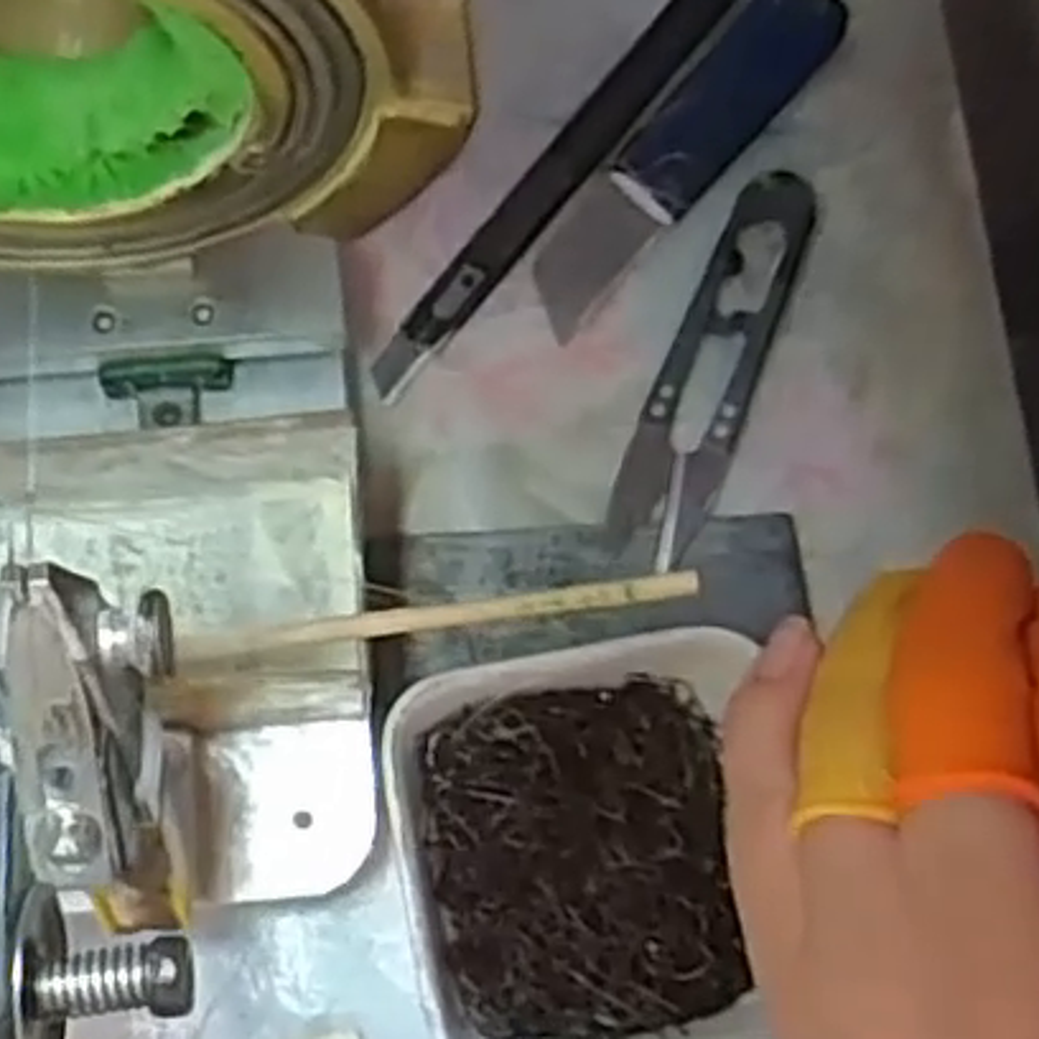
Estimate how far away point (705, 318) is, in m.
0.33
